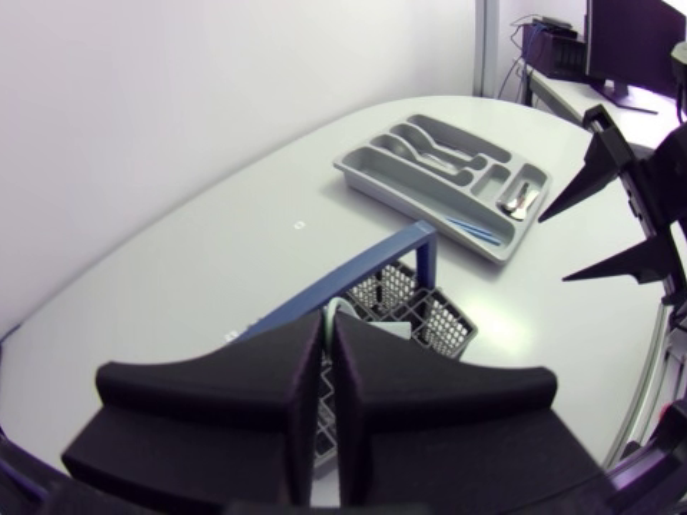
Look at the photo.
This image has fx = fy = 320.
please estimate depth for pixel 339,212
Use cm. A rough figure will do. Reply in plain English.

That's 58 centimeters.

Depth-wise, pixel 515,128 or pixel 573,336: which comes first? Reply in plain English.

Looks like pixel 573,336.

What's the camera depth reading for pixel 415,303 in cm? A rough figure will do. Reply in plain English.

Depth: 31 centimeters.

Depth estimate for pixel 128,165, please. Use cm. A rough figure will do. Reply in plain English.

It's about 53 centimeters away.

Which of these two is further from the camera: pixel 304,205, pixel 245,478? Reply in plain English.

Pixel 304,205 sits farther back.

